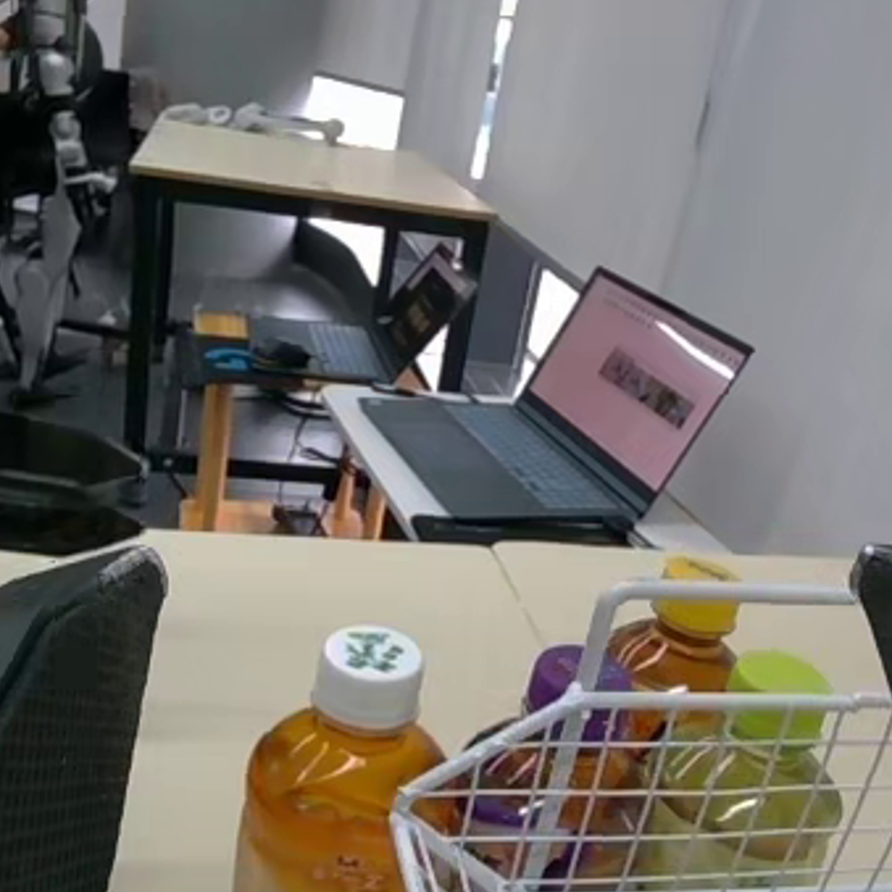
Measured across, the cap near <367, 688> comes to 1.2 inches.
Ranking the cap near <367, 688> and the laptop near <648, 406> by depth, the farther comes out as the laptop.
